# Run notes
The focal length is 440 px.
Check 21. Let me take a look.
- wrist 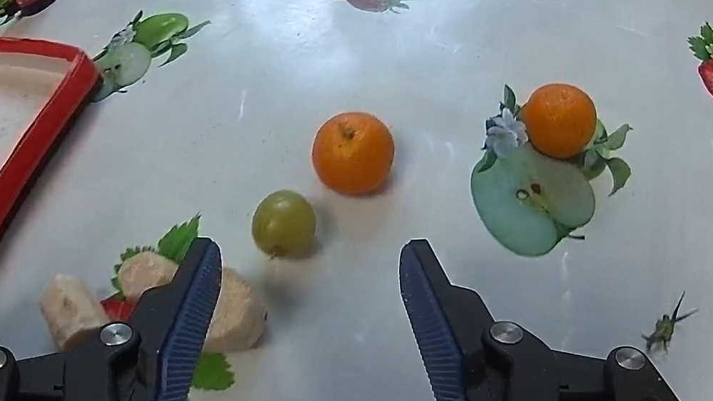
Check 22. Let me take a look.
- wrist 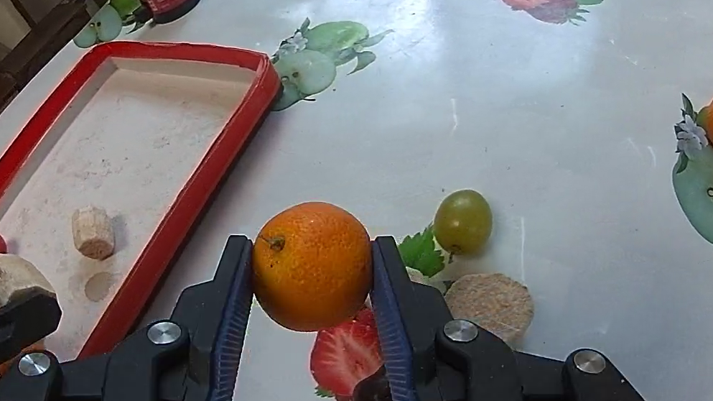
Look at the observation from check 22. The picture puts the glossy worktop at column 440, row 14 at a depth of 0.290 m.
